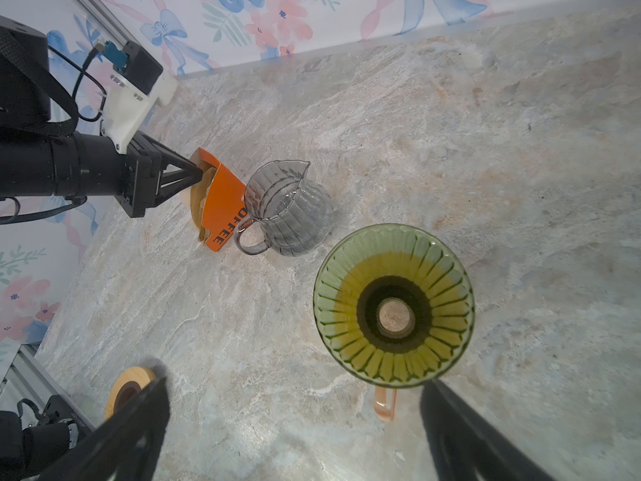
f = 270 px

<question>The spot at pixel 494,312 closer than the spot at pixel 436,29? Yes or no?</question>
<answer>yes</answer>
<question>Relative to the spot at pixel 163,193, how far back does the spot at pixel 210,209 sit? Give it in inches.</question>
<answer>roughly 2.2 inches</answer>
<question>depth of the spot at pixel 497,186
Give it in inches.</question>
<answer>roughly 13.0 inches</answer>
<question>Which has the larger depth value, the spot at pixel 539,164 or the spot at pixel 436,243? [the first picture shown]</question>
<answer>the spot at pixel 539,164</answer>
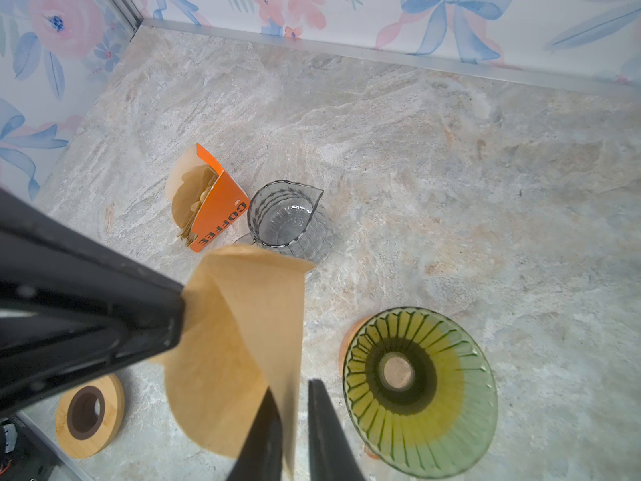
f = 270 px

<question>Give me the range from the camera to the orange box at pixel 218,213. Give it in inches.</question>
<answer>roughly 13.9 inches</answer>
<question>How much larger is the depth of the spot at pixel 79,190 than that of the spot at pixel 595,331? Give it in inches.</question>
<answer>roughly 6.1 inches</answer>
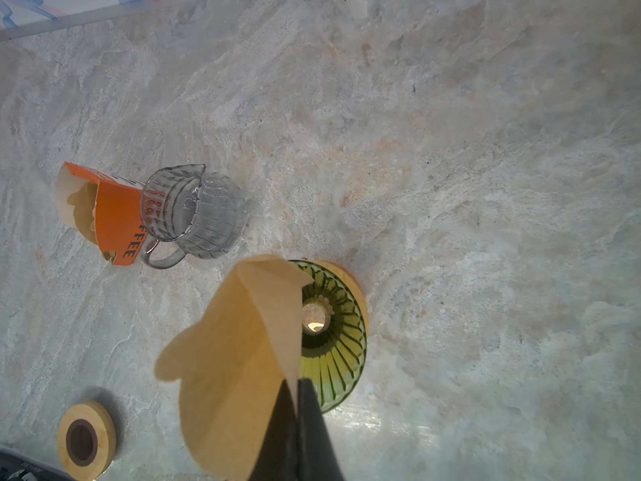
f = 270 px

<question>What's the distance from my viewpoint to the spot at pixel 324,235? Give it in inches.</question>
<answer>roughly 13.5 inches</answer>
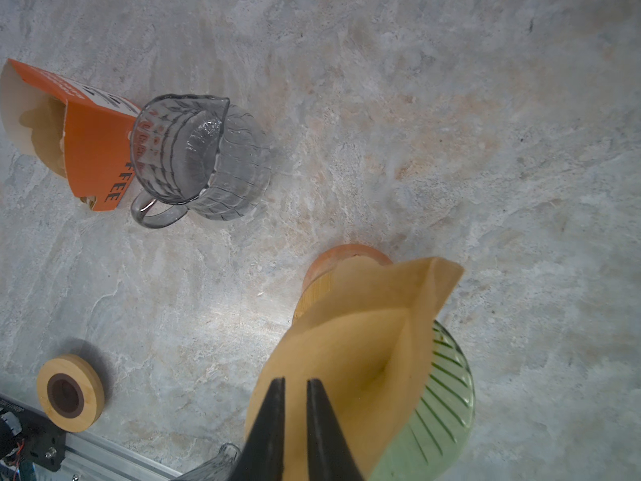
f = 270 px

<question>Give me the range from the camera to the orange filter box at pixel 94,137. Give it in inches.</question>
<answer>roughly 8.5 inches</answer>
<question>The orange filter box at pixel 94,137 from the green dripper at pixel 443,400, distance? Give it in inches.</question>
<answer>roughly 12.3 inches</answer>
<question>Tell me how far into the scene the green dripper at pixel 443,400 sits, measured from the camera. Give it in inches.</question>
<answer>roughly 5.5 inches</answer>
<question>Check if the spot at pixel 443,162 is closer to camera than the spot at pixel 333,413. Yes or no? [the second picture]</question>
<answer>no</answer>
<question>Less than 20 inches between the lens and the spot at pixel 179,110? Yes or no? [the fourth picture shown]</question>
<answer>yes</answer>
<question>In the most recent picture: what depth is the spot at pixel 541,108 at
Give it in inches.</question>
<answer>roughly 9.9 inches</answer>
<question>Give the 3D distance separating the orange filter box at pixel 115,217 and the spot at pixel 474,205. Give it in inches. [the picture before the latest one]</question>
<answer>roughly 16.7 inches</answer>
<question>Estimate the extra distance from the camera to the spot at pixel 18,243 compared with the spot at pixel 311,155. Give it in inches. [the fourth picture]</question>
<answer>roughly 2.4 inches</answer>
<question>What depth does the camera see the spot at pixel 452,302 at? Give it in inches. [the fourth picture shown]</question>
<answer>roughly 11.1 inches</answer>
